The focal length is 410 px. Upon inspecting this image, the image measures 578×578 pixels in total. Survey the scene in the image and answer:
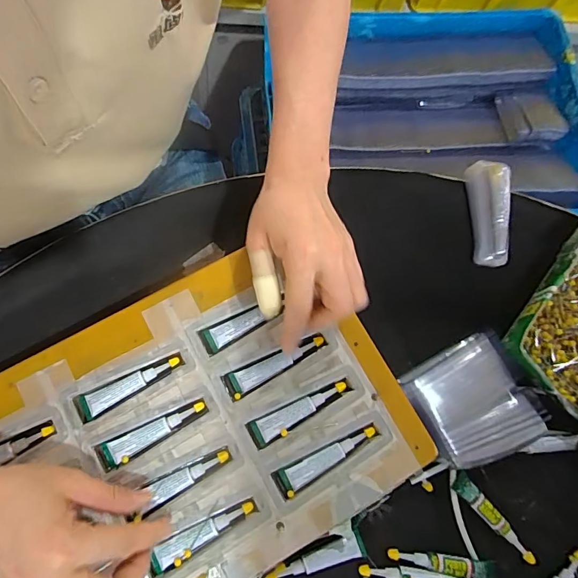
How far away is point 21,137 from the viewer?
0.205 metres

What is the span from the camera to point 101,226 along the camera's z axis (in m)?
0.384

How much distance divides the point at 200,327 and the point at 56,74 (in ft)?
0.679

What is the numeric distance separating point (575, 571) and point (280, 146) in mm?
437

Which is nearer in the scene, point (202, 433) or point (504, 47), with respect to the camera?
point (202, 433)

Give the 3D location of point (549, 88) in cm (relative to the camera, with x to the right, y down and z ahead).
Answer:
(42.5, -33.6, 73.8)

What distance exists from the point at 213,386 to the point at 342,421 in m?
0.109

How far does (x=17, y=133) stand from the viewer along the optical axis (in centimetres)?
20.0

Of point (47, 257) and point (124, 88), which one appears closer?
point (124, 88)

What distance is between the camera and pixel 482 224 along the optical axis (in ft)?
1.426

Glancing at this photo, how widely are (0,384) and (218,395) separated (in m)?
0.175

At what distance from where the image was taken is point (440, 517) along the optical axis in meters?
0.382

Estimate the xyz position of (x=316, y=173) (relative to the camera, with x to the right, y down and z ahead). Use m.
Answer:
(0.019, -0.089, 0.319)

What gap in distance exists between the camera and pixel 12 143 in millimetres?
206

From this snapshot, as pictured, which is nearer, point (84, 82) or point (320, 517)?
point (84, 82)

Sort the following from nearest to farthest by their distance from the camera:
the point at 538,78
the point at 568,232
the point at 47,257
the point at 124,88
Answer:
1. the point at 124,88
2. the point at 47,257
3. the point at 568,232
4. the point at 538,78

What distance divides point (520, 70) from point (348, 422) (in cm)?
68.4

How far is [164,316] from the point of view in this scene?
33.3cm

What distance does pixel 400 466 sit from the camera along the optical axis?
0.347 m

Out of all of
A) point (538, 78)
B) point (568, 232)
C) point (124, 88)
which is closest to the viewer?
point (124, 88)

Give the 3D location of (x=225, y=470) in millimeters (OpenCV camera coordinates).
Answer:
(-52, 142, 322)

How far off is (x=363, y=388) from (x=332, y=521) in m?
0.104

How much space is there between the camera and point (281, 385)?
342 millimetres
